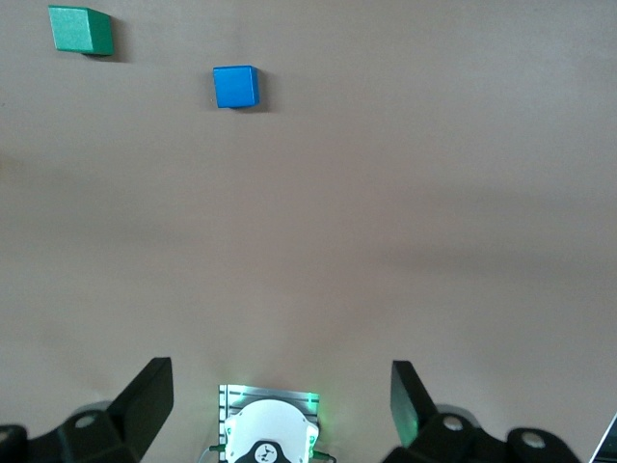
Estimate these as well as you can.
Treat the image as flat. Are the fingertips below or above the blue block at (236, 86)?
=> below
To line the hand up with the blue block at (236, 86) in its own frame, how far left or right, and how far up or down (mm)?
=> left: 81; up: 210
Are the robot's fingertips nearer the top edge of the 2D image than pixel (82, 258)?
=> no
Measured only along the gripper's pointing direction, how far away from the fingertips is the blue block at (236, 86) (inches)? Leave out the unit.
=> 13.5
